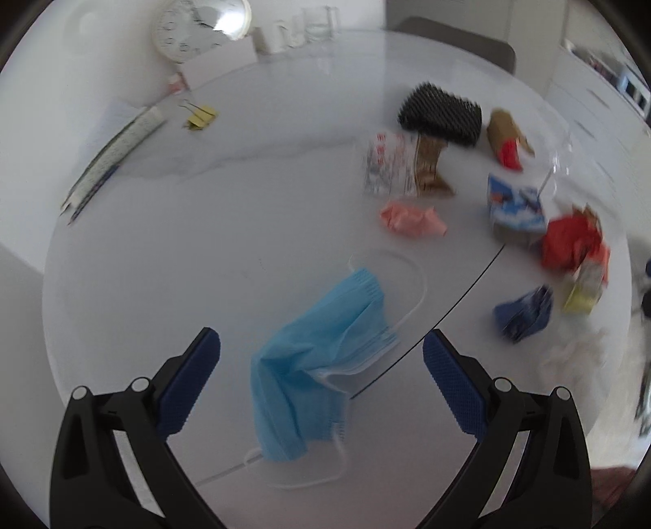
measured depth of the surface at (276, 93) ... 35.4 cm
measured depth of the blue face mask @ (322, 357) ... 13.6 cm
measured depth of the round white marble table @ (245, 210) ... 23.5 cm
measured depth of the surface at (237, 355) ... 17.4 cm
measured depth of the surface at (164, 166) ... 30.1 cm
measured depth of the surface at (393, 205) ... 19.5 cm
